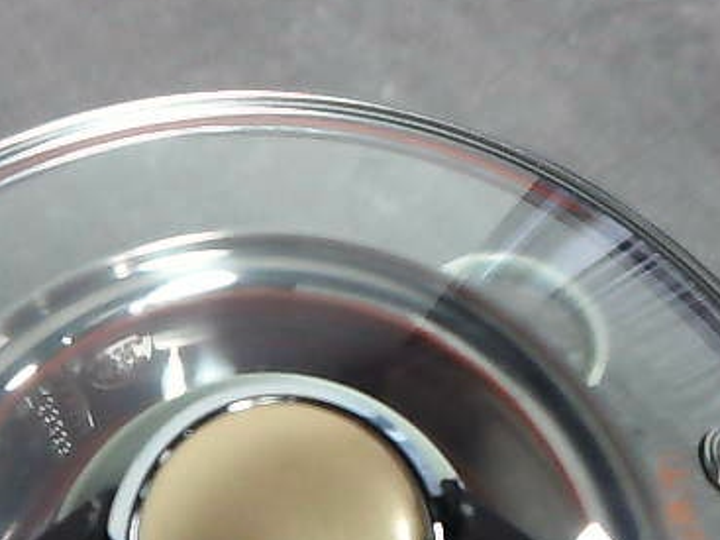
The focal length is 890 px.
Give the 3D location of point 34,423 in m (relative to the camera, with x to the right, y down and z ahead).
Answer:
(-0.064, 0.030, 0.168)

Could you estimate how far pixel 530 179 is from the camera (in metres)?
0.191

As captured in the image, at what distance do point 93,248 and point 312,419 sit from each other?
0.084 meters

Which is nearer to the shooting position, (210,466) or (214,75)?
(210,466)

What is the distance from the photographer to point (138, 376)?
174mm

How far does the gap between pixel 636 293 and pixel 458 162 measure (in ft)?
0.147

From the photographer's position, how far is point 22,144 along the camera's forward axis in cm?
17.8

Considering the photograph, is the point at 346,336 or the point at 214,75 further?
the point at 214,75

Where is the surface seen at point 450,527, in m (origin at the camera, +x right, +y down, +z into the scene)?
(0.012, 0.033, 0.114)

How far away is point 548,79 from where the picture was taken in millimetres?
597

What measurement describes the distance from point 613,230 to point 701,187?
15.45 inches

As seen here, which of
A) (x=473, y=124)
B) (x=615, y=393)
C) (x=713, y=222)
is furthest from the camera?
(x=473, y=124)

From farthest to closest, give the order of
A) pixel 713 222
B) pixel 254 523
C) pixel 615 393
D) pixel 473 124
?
pixel 473 124 → pixel 713 222 → pixel 615 393 → pixel 254 523

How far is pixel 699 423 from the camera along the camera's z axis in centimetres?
17.7

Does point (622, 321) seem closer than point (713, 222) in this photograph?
Yes

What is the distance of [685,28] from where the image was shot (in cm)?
63.6

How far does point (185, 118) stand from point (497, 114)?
0.412m

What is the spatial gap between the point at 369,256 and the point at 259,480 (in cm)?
8.6

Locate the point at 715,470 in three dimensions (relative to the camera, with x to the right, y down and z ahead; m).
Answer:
(0.067, 0.038, 0.174)

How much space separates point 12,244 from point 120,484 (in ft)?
0.266

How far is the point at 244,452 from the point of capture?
110 mm

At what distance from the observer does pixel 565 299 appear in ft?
0.606

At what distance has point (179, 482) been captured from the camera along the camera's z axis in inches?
4.23
